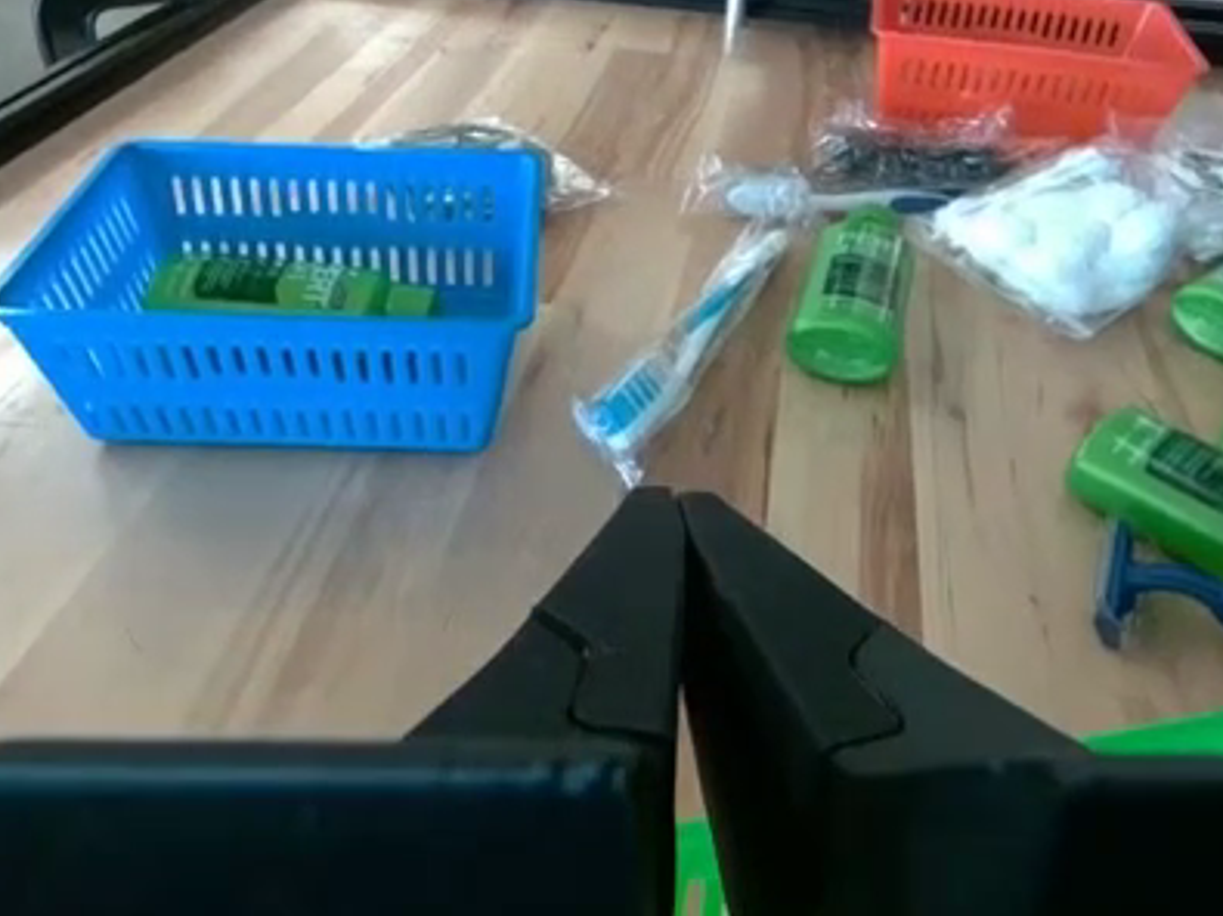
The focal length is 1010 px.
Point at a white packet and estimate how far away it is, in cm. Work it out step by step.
Position in the image: (1066, 236)
Endpoints: (988, 284), (1173, 198)
Size in pixels = √((1173 − 988)² + (284 − 198)²) = 204 px
Actual size ≈ 8.1 cm
Distance = focal length × actual size / size in pixels = 1010 × 8.1 / 204 = 40.1 cm
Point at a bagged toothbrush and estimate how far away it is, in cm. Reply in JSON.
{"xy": [626, 413], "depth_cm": 31.9}
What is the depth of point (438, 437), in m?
0.313
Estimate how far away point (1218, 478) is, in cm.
28.8
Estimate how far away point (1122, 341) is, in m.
0.382
